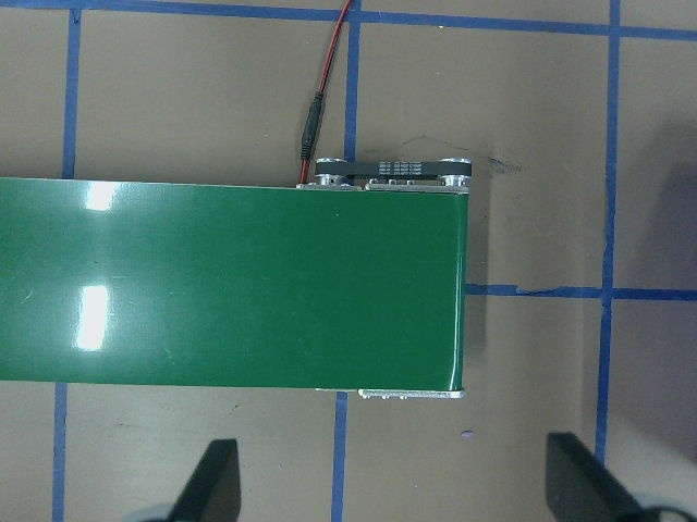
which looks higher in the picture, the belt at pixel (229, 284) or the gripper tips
The belt at pixel (229, 284) is higher in the picture.
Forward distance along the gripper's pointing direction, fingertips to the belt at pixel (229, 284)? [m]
The axial distance from the jaws to the belt at pixel (229, 284) is 0.220 meters.
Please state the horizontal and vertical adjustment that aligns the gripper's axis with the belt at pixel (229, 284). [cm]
The sideways and vertical offset from the gripper's axis to the belt at pixel (229, 284) is 10.4 centimeters to the left and 2.1 centimeters up.
